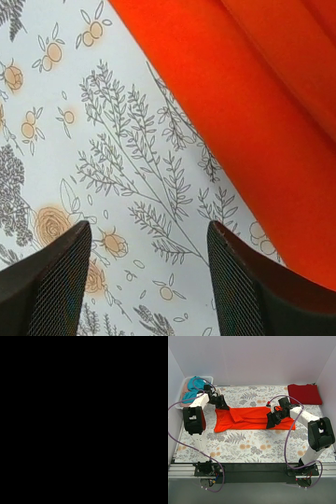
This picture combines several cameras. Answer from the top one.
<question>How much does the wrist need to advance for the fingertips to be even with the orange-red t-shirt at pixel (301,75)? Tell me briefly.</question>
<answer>2.3 in.</answer>
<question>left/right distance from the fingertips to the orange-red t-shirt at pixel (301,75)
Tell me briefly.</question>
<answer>2.7 in to the right, more or less.</answer>
